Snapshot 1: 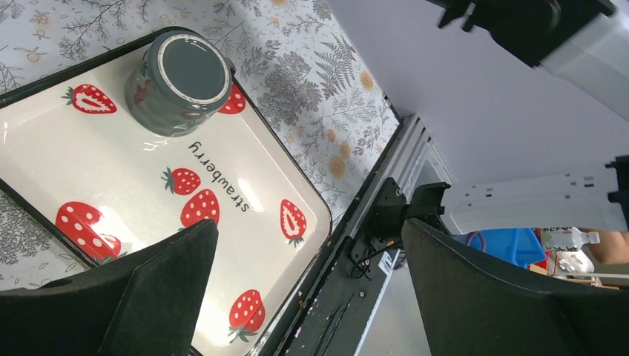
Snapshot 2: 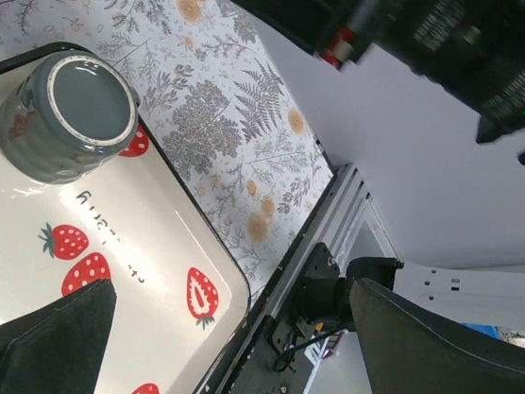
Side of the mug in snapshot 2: left.
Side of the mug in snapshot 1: left.
